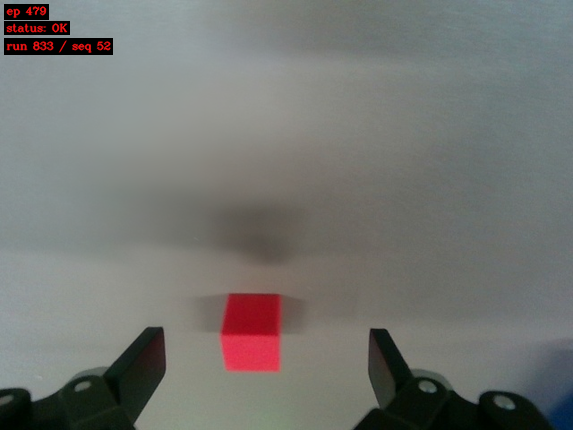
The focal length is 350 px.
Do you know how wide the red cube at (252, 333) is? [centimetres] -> 3.5cm
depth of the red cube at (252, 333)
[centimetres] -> 19.9cm
